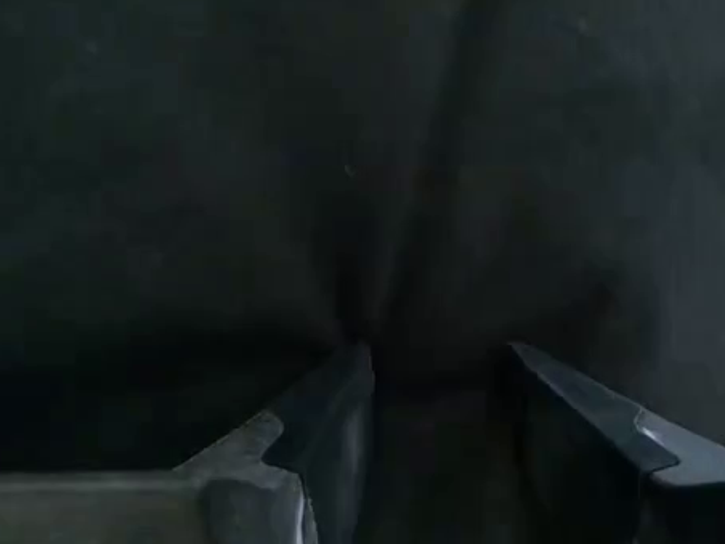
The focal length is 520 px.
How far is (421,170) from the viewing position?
104 mm

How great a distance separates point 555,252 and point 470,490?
55mm

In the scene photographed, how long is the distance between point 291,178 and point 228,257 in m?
0.019

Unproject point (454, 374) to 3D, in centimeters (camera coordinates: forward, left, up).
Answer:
(10.8, -2.0, -2.2)

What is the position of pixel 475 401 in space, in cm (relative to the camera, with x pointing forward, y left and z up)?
(11.0, -2.4, -2.8)

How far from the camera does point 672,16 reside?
114mm

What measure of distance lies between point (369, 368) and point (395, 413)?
0.012 metres

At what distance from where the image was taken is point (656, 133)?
115 mm

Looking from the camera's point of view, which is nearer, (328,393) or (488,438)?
(328,393)

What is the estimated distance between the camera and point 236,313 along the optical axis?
9.9cm

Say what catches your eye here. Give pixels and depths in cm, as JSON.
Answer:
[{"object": "cloth", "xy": [432, 379], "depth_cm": 10.8}]

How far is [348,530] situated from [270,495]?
0.043 m

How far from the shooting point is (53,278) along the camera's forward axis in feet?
0.306

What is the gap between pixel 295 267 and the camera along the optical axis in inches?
3.97

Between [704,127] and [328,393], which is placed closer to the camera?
[328,393]

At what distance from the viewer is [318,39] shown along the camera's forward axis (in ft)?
0.324

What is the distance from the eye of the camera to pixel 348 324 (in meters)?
0.103
